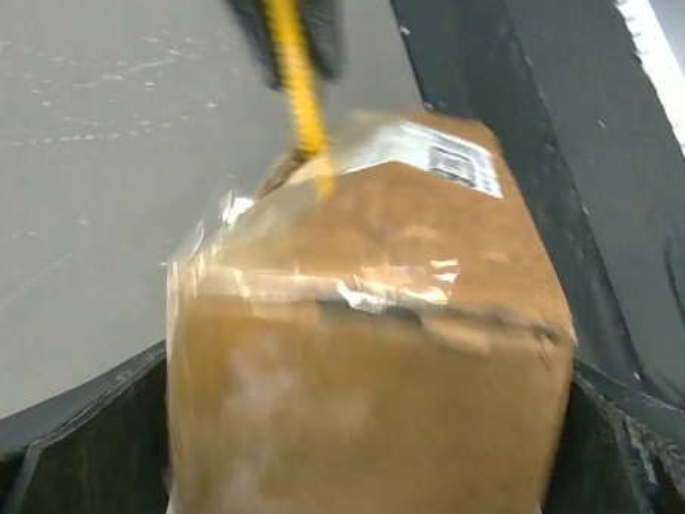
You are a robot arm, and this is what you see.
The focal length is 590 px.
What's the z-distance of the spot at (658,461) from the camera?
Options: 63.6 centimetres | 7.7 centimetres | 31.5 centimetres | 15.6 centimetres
7.7 centimetres

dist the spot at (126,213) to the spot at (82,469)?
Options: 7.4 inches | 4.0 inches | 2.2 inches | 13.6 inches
13.6 inches

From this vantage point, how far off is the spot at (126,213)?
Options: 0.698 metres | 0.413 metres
0.413 metres

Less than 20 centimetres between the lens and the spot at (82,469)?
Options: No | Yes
Yes

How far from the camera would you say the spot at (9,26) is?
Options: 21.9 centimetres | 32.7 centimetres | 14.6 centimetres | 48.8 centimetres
48.8 centimetres

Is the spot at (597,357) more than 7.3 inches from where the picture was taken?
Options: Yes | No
Yes

